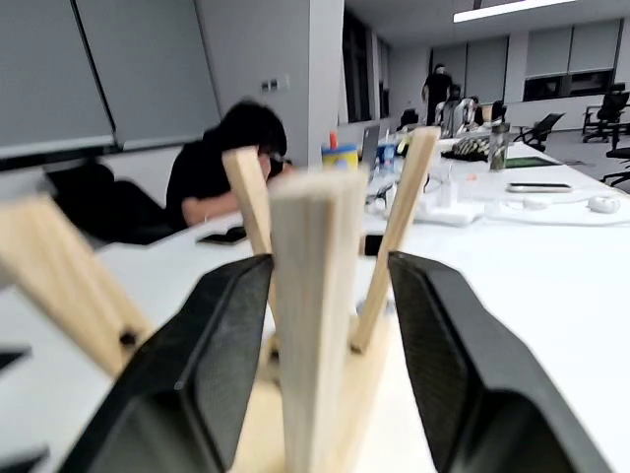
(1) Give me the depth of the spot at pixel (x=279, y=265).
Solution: About 101 millimeters
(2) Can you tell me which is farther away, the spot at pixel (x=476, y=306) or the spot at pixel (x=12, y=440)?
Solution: The spot at pixel (x=12, y=440)
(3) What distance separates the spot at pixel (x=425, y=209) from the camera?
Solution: About 729 millimeters
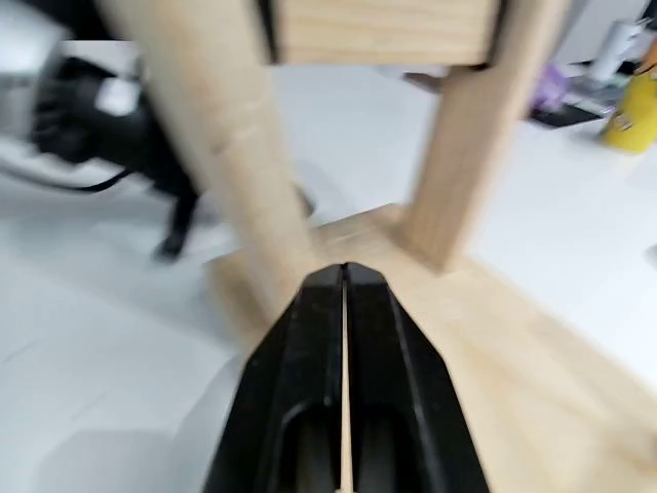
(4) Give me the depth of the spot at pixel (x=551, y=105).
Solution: About 546 millimeters
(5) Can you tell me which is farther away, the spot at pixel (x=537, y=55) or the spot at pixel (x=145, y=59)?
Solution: The spot at pixel (x=537, y=55)
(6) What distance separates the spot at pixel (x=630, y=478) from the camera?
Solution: About 117 millimeters
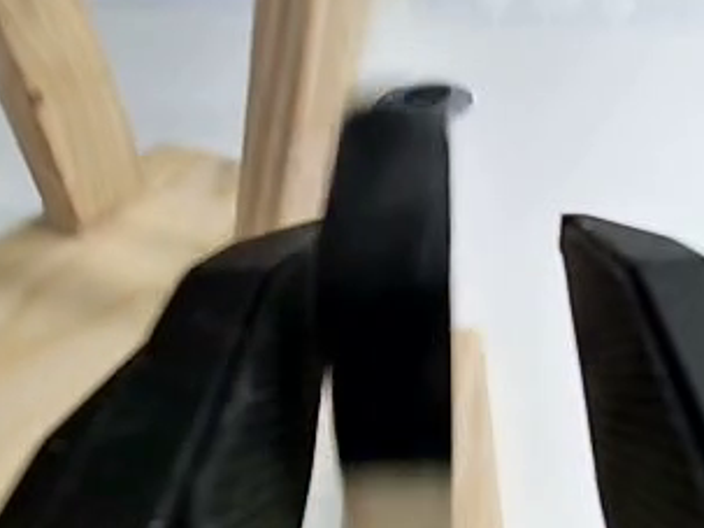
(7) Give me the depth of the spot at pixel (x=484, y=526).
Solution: About 176 millimeters
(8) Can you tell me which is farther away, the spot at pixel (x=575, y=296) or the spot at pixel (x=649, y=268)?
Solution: The spot at pixel (x=575, y=296)
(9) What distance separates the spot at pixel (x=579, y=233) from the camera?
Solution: About 94 millimeters
